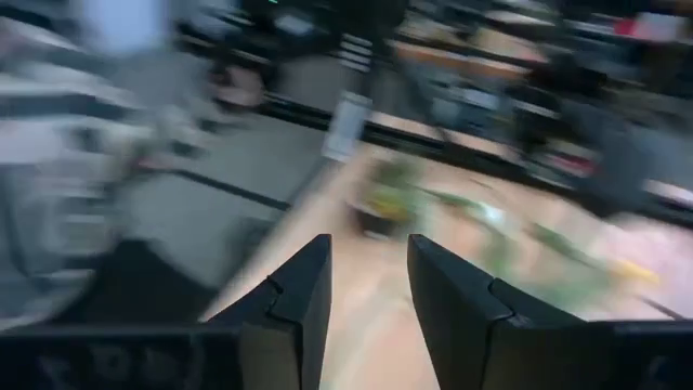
I'm trying to tell which is farther from the camera, point <622, 277> or point <612, 230>.
Point <612, 230>
Say the depth of point <321, 105>. No need to be exact.
35 in
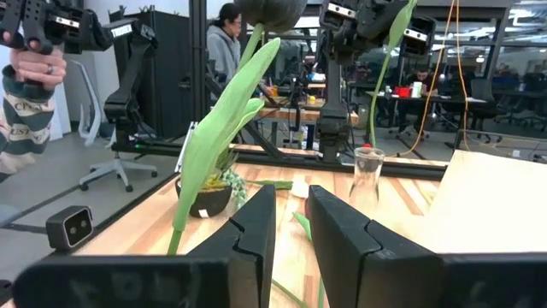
I'm trying to tell which is farther from the camera, point <235, 197> or point <536, 219>.
Point <235, 197>
Say the depth of point <320, 292>. No need to be exact.
13 in
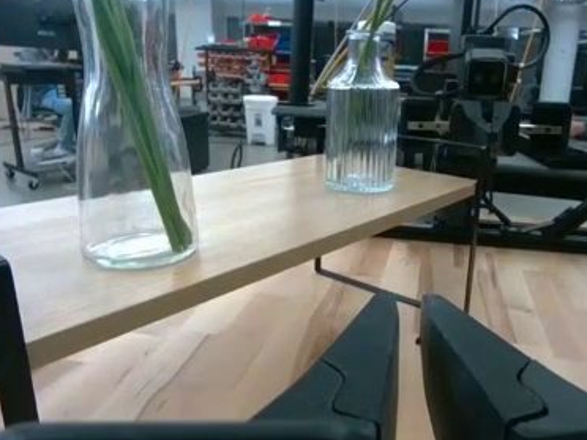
I'm trying to tell which is farther from the camera, point <548, 327> or point <351, 93>.
Point <548, 327>
Say the depth of point <497, 104>. No need to be exact.
20 in
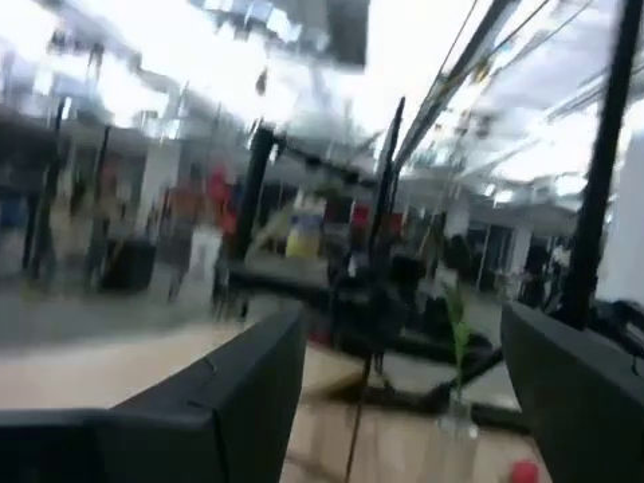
I'm trying to tell which is farther from the camera, point <130, 171> or point <252, 172>.
Point <130, 171>
Say the depth of point <493, 164>. No need to be exact.
156 in
